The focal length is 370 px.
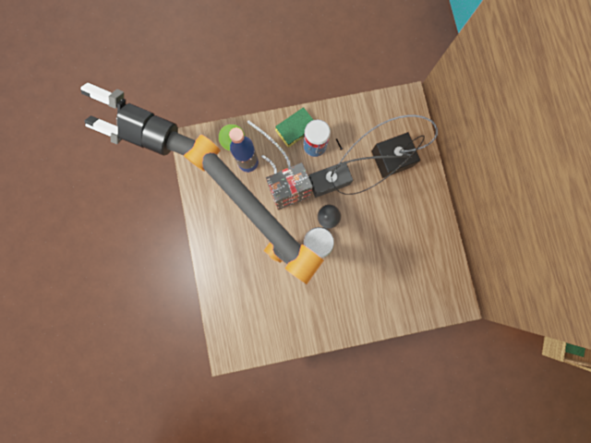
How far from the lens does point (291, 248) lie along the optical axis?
27.34 inches

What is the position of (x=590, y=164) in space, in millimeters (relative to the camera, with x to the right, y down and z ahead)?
(481, -93, 599)

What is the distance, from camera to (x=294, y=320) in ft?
3.325

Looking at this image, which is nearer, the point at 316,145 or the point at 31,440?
the point at 316,145

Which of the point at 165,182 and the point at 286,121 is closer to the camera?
the point at 286,121

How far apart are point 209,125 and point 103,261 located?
1.005 metres

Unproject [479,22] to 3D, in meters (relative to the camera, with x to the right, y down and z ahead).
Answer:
(0.404, -0.437, 0.806)

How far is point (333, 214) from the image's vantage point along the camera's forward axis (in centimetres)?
98.2

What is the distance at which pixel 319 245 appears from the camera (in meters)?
1.003

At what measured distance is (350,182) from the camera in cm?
100.9

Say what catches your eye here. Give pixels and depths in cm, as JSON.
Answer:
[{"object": "can", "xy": [316, 137], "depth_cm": 94.7}, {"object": "sponge", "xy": [294, 126], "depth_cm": 104.6}, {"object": "ball", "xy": [329, 216], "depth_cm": 98.1}]

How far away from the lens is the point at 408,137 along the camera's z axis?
1.004 metres

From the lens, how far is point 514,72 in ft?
2.394

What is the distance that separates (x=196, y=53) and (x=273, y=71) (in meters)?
0.395

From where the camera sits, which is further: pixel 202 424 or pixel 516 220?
pixel 202 424

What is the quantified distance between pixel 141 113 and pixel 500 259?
893mm

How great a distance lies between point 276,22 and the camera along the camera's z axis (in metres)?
1.846

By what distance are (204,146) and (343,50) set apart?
1358 millimetres
